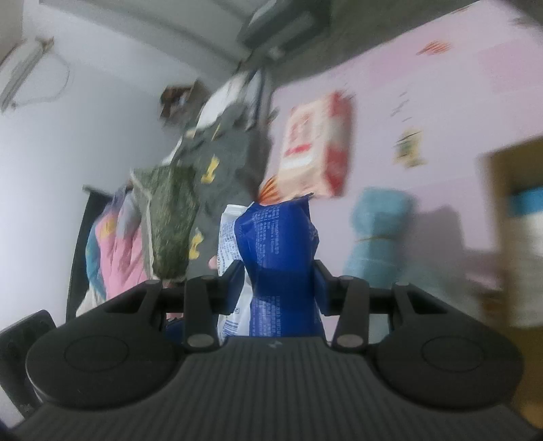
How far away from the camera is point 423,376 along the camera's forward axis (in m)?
0.04

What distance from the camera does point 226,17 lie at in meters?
1.73

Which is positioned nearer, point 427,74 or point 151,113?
point 427,74

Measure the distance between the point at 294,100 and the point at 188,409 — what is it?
0.60 metres

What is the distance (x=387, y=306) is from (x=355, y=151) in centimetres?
33.3

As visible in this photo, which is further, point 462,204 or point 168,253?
point 168,253

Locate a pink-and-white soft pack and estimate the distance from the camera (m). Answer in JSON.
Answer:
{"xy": [316, 146], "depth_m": 0.383}

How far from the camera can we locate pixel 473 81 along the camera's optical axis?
9.22 inches

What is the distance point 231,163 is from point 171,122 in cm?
239.0

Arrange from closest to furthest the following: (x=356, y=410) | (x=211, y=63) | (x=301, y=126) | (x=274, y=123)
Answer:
1. (x=356, y=410)
2. (x=301, y=126)
3. (x=274, y=123)
4. (x=211, y=63)

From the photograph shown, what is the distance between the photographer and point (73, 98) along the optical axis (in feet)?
5.79

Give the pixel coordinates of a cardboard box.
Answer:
[516, 204]

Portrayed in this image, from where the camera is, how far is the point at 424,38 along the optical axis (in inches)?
12.18

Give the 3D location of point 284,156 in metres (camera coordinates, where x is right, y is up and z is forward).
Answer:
(0.014, 0.097, 0.422)

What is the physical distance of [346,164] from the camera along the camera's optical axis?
381 millimetres

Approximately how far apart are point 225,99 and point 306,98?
0.29 m

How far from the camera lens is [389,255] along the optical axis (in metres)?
0.28

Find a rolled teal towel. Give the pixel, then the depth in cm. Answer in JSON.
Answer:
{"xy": [377, 234], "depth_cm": 30.7}

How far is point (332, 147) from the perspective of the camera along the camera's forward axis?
38.0 centimetres

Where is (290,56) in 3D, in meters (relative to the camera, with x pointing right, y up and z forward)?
(0.099, 1.133, 1.571)
